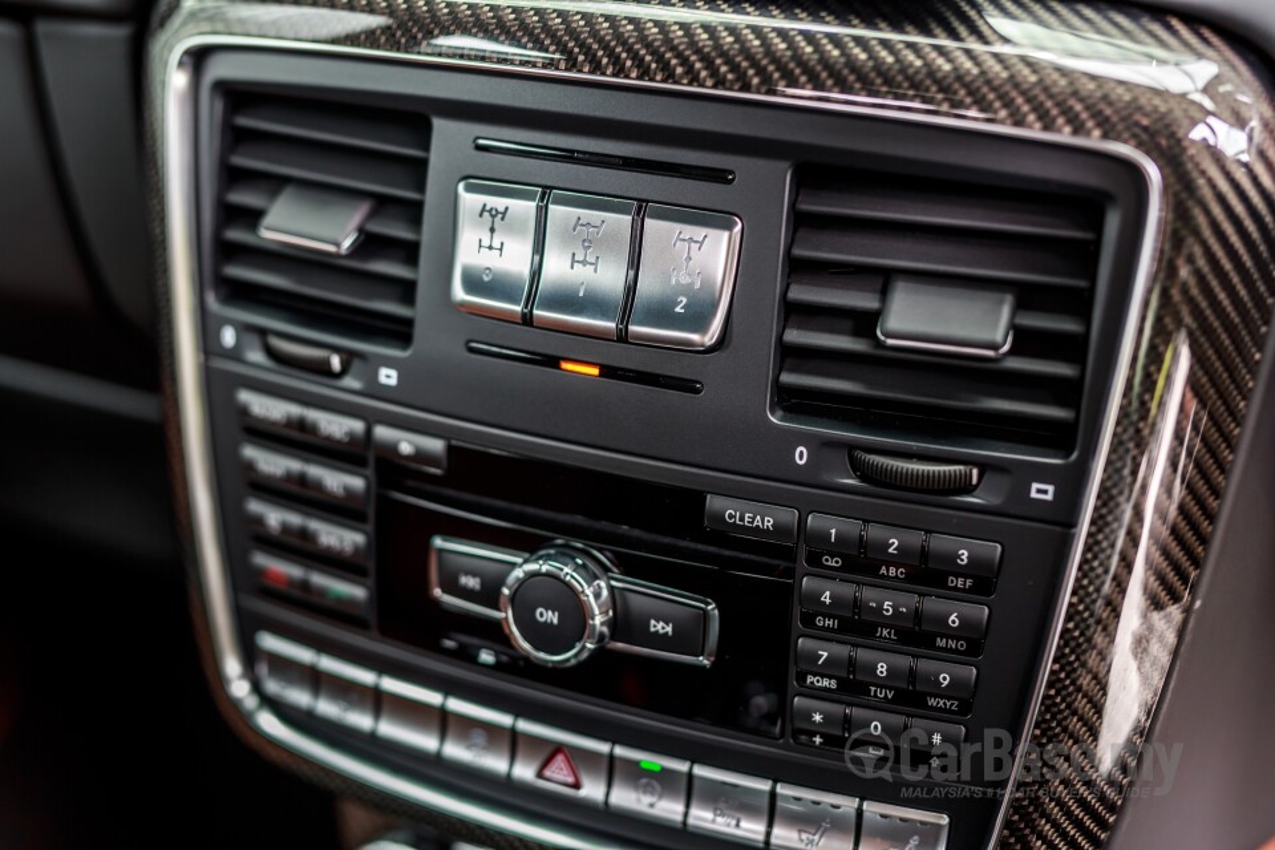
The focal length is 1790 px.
[INFO] 3D distance between the air vent seen at (938, 254) and the row of black button seen at (902, 554): 78 millimeters.
[INFO] depth at the air vent seen at (938, 254): 450 millimeters.
[INFO] direct distance the round control dial seen at (558, 606)–the surface at (642, 693): 38 millimeters.
[INFO] the round control dial depth (from camera): 500 millimeters.
